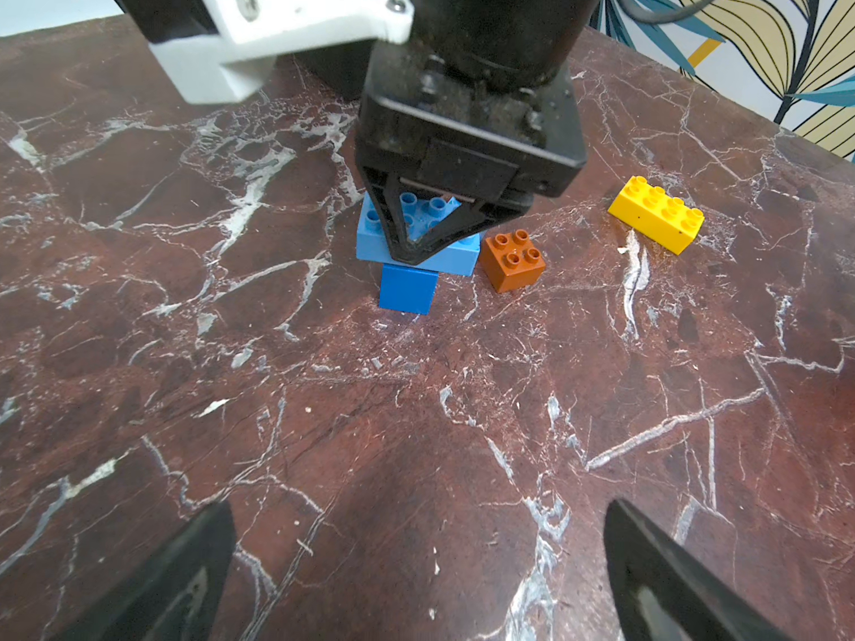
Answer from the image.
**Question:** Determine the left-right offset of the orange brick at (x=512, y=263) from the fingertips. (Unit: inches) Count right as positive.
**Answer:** 2.5

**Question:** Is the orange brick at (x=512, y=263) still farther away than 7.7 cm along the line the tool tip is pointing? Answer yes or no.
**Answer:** Yes

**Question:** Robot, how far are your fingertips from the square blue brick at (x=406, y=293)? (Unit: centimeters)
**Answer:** 14.3

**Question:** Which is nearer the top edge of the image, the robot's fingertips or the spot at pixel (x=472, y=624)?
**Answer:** The robot's fingertips

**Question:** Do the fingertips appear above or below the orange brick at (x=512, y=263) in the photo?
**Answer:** Below

